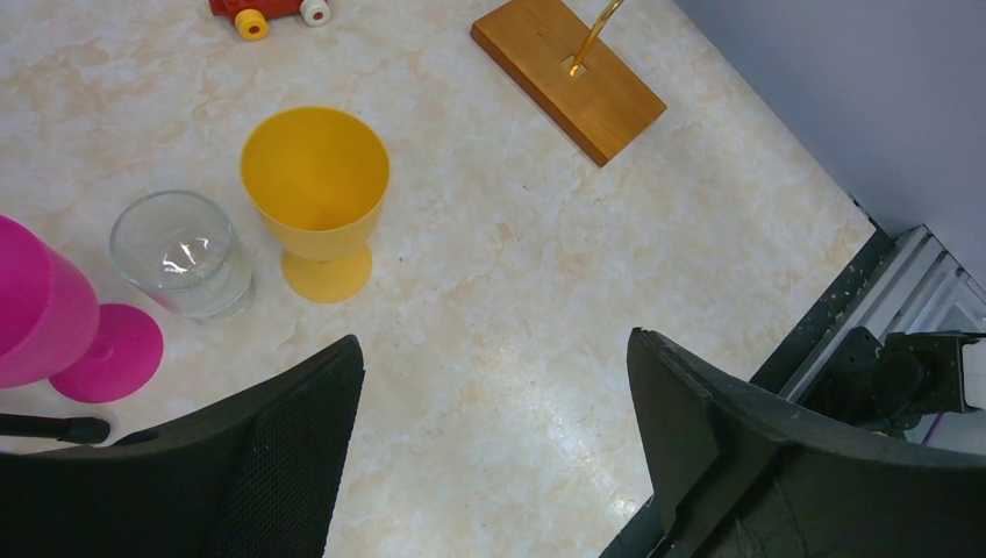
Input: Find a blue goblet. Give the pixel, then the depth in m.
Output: no blue goblet visible
